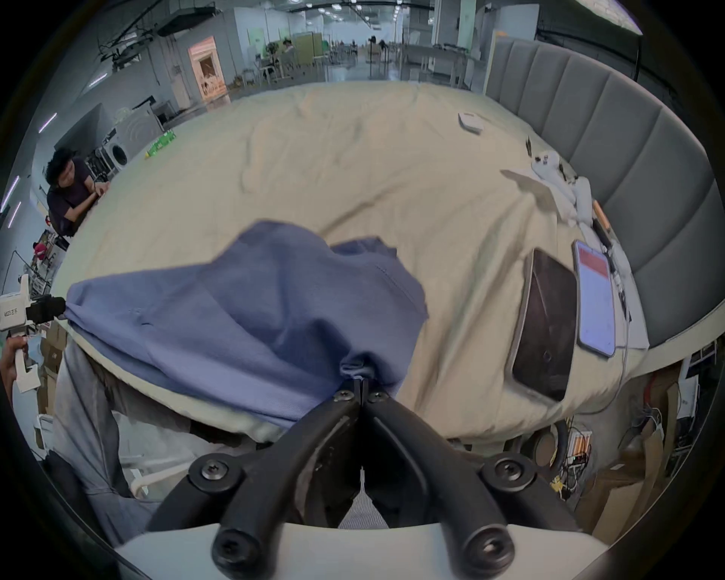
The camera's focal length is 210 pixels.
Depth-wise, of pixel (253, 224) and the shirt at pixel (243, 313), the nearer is the shirt at pixel (243, 313).
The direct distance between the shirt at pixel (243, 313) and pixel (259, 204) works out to 155 millimetres.
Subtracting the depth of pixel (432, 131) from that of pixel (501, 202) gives -93 millimetres.
